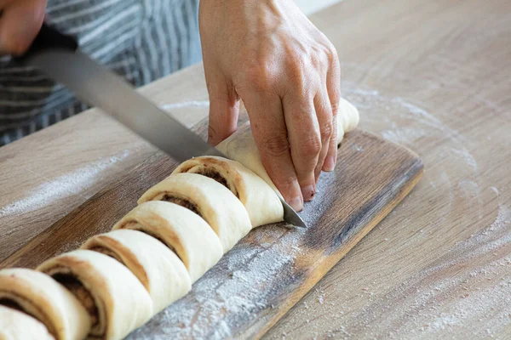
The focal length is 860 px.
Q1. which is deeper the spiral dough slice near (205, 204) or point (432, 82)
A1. point (432, 82)

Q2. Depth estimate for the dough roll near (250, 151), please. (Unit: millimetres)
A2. ~560 millimeters

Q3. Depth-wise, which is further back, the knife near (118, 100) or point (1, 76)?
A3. point (1, 76)

